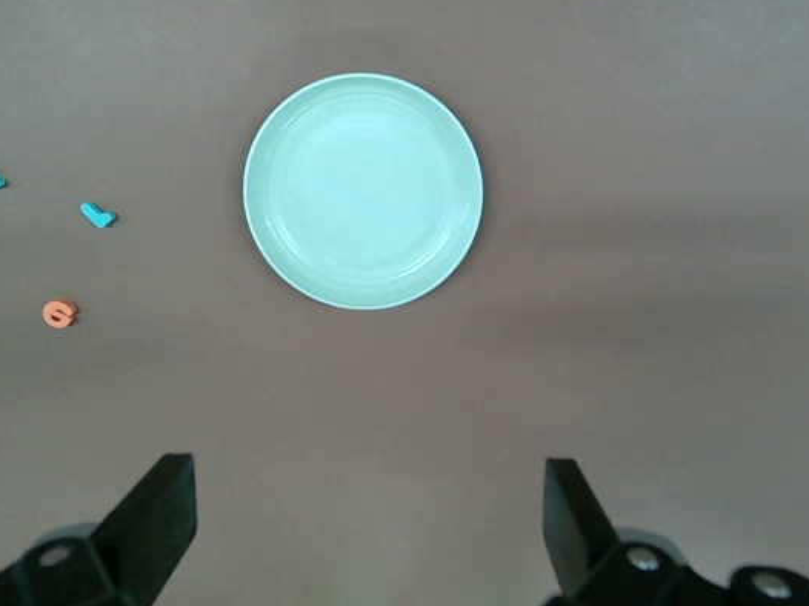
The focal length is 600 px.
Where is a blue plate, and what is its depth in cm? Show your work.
Position in the image: (365, 179)
Edge pixels: (243, 191), (482, 191)
Apparent size = 482 − 243 = 239 px
Actual size ≈ 19.8 cm
Depth = focal length × actual size ÷ apparent size = 600 × 19.8 ÷ 239 = 49.7 cm
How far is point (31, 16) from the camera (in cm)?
47.8
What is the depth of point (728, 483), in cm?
59.1
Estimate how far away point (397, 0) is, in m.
0.479
